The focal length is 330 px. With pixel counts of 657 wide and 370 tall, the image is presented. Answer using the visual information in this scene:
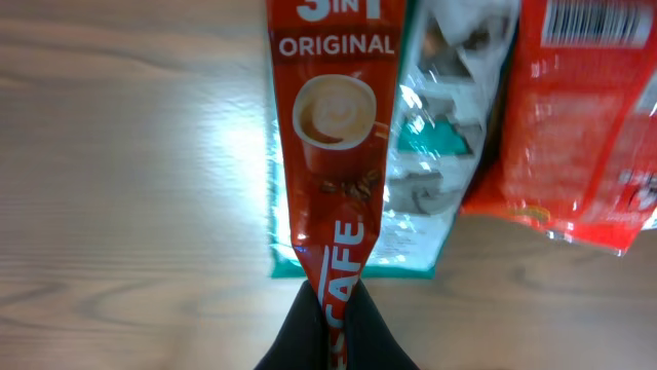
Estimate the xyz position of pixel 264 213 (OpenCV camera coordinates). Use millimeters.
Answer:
(-47, 23, 256)

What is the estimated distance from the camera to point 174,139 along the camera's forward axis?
0.219m

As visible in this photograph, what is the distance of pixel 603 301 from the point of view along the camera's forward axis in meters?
0.328

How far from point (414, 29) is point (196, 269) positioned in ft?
0.830

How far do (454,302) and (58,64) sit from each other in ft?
1.189

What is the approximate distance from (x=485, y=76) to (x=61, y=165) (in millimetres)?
278

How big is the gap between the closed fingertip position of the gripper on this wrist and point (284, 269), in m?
0.193

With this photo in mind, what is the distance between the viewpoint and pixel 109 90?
19.9 centimetres

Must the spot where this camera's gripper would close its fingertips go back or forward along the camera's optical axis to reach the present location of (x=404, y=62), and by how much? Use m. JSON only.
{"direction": "forward", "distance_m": 0.081}

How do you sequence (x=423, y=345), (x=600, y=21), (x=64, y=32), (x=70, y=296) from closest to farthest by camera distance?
(x=600, y=21) < (x=64, y=32) < (x=70, y=296) < (x=423, y=345)

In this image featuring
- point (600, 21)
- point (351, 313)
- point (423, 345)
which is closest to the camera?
point (351, 313)

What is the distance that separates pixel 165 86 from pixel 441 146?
170 millimetres

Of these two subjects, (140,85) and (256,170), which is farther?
(256,170)

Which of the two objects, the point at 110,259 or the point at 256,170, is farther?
the point at 110,259

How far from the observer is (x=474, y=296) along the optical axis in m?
0.320

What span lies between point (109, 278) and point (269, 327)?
0.158 m

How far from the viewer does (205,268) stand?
0.291 meters

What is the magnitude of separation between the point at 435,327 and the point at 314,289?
1.054ft

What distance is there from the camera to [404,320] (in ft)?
1.115

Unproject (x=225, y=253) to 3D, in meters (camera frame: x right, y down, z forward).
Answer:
(-0.084, 0.059, 0.280)

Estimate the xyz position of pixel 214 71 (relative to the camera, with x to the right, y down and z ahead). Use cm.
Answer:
(-6.5, -6.5, 19.4)

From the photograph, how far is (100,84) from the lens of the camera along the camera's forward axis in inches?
7.77

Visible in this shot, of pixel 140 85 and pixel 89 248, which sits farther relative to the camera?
pixel 89 248

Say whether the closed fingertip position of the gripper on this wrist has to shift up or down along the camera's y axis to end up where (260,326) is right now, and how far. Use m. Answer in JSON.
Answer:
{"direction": "down", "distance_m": 0.113}

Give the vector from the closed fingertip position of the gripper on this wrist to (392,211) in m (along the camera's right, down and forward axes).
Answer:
(0.047, -0.016, 0.137)

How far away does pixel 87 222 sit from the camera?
25.9cm

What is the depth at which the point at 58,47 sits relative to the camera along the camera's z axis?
0.185 m
